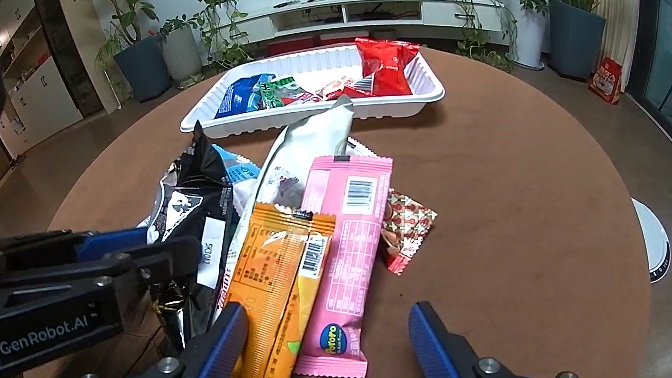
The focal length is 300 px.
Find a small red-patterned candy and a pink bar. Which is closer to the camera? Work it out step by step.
Small red-patterned candy: pixel (408, 228), depth ≈ 18.3 cm
Pink bar: pixel (350, 242), depth ≈ 14.6 cm
Depths: 14.6 < 18.3
Closer to the camera: pink bar
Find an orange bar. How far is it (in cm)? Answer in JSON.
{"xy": [272, 296], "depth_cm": 12.9}
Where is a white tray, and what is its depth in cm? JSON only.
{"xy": [398, 106], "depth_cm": 26.8}
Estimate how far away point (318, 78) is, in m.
0.389
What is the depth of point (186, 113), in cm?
41.6
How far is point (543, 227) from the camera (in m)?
0.173
